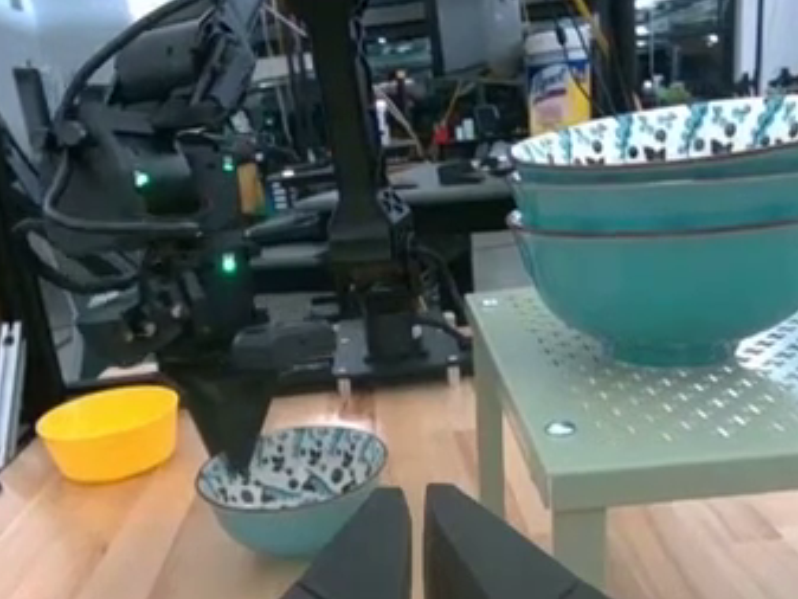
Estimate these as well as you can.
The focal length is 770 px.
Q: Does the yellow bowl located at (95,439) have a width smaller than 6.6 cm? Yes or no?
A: no
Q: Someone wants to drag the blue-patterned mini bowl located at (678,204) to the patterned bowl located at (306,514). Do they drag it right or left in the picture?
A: left
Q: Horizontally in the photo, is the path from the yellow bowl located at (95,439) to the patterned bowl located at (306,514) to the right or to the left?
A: right
